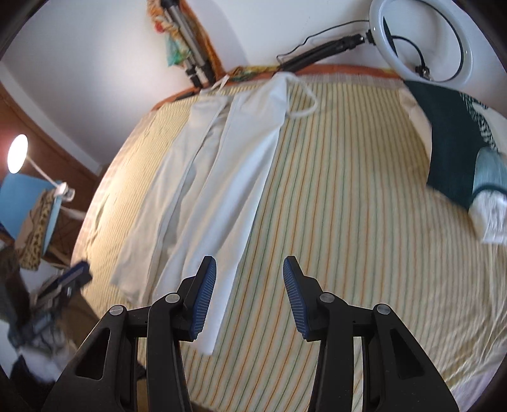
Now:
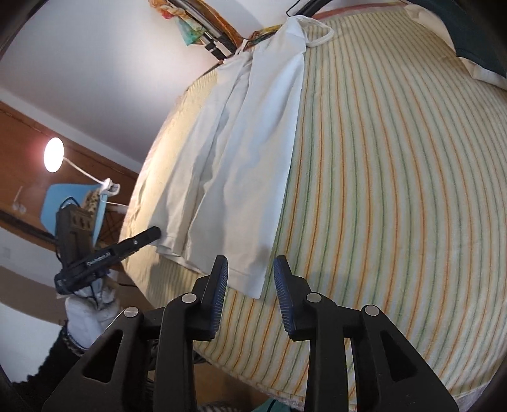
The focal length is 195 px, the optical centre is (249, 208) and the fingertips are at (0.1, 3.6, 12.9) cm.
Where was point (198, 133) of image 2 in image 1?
[163, 183]
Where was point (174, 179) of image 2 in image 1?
[137, 226]
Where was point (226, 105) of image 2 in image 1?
[194, 161]
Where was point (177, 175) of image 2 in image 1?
[140, 222]
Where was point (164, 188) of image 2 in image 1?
[126, 229]
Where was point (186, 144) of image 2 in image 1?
[150, 190]
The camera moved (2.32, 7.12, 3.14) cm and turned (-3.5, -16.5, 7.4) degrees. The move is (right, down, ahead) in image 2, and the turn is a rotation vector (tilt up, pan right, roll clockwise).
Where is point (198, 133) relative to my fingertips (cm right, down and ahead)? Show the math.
In image 1: (163, 183)
Lens distortion: too large to triangulate
Estimated depth ~ 28.2 cm
Right of the camera ~ -8.0 cm
Down from the camera ~ -11.7 cm
Offset = (right, down, depth) - fingertips = (-8.0, -11.7, 28.2) - (0.1, 3.6, 12.9) = (-8.1, -15.3, 15.3) cm
Would closing now pinch that exact spot? no
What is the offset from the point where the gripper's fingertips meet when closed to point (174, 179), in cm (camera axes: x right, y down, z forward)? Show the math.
In image 1: (137, 226)
Lens distortion: too large to triangulate
Estimated depth ~ 27.1 cm
Right of the camera ~ -11.1 cm
Down from the camera ~ -4.3 cm
Offset = (right, down, depth) - fingertips = (-11.1, -4.3, 27.1) - (0.1, 3.6, 12.9) = (-11.2, -7.9, 14.2) cm
Would closing now pinch that exact spot? no
